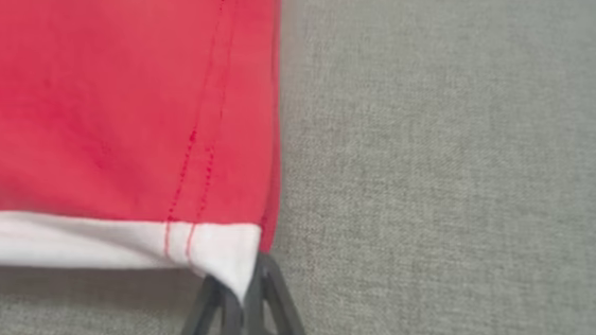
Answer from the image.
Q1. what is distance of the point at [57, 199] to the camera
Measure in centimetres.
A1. 12.8 cm

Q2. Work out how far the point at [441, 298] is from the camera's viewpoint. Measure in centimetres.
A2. 12.5 cm

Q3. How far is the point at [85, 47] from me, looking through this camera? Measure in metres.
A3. 0.164 m

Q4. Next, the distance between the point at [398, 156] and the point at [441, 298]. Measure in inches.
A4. 1.7 in

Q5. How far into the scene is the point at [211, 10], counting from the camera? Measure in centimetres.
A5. 18.2 cm

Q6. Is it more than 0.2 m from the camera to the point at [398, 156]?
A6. no

